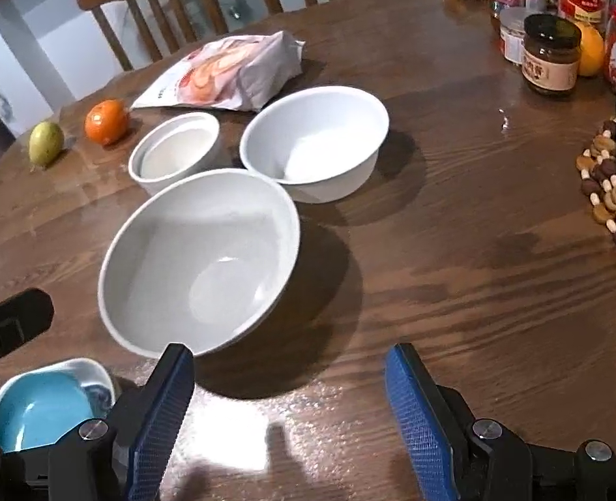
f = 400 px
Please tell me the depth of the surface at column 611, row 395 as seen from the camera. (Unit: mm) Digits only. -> 176
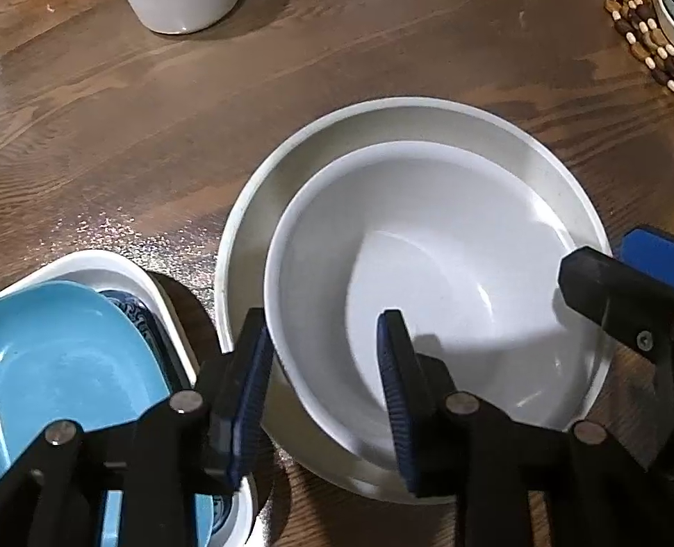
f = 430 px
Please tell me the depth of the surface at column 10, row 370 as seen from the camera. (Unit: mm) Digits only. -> 158
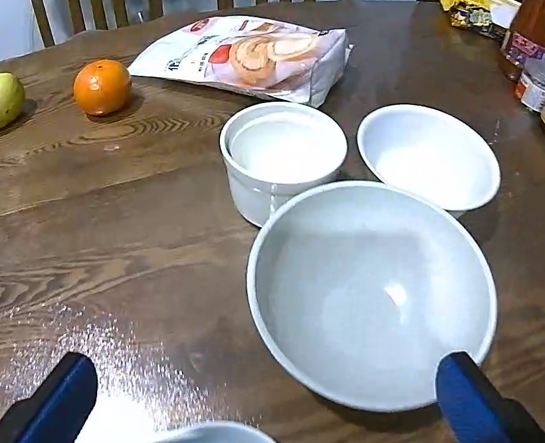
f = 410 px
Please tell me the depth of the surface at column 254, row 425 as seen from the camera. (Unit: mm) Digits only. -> 214
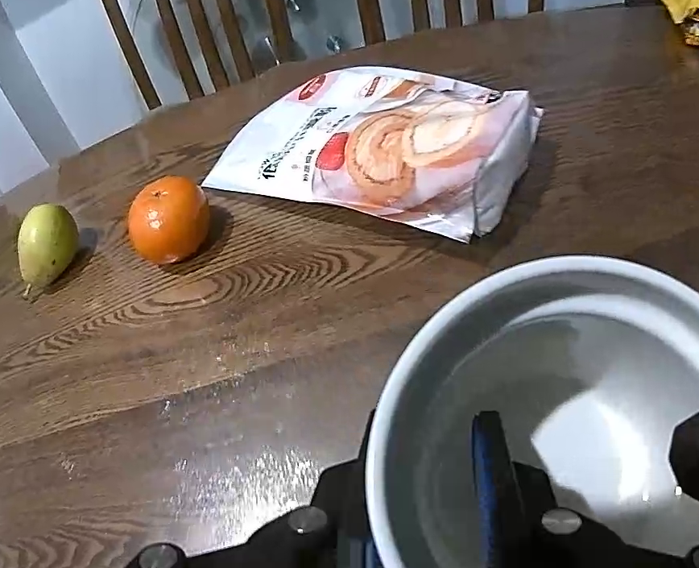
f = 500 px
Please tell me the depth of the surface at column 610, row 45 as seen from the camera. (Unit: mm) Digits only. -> 411
